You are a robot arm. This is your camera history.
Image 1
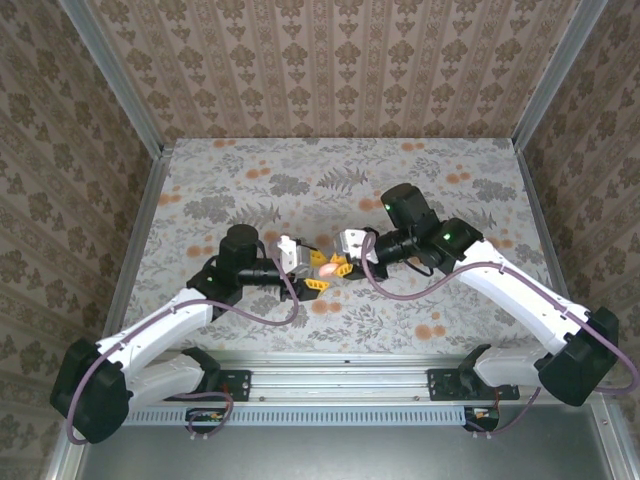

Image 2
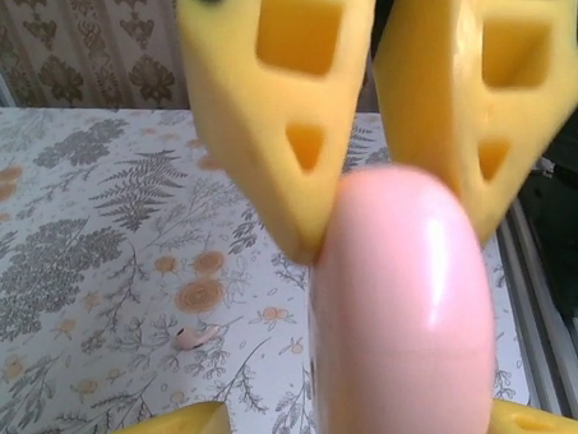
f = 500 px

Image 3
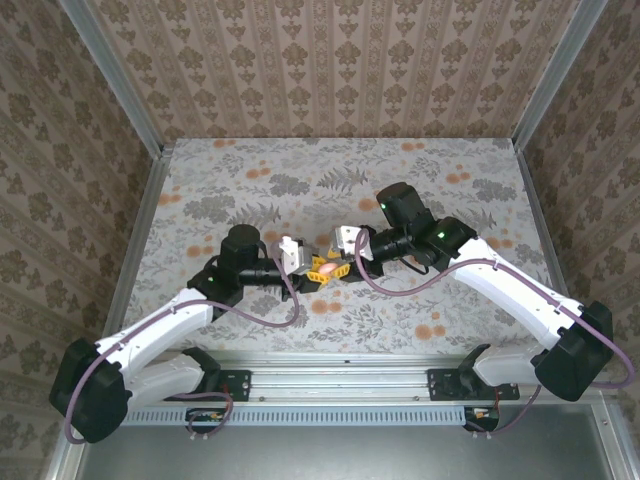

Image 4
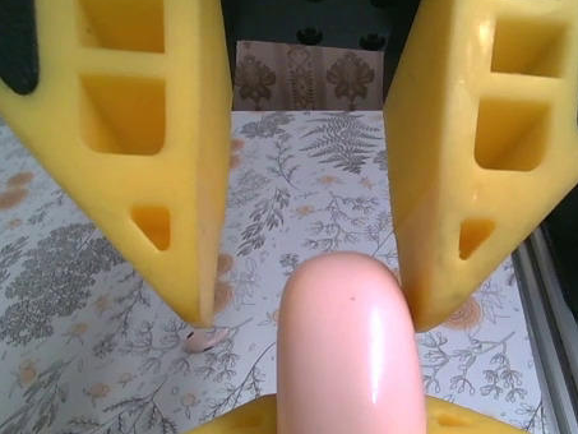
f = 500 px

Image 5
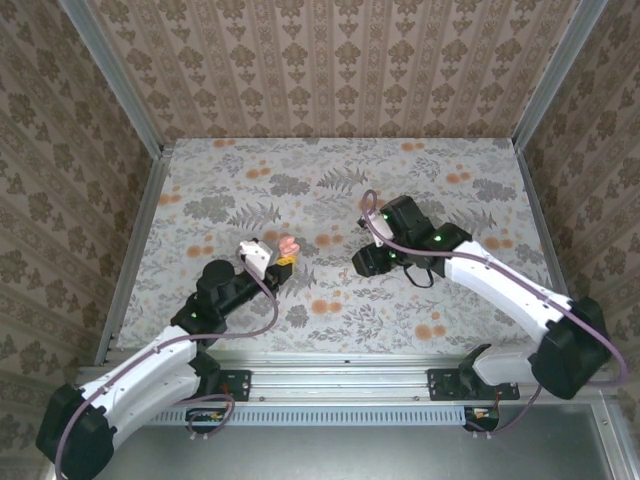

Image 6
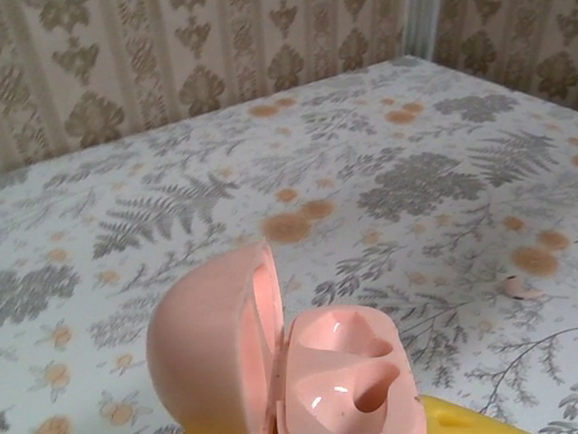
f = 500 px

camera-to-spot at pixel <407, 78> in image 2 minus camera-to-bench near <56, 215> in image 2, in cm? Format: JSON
{"estimate_cm": -45.1}
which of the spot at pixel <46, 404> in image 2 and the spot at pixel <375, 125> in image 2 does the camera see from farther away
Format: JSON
{"estimate": "spot at pixel <375, 125> in image 2"}
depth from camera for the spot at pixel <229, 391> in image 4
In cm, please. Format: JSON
{"estimate_cm": 34.7}
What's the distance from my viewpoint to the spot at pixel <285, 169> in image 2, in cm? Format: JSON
{"estimate_cm": 6.5}
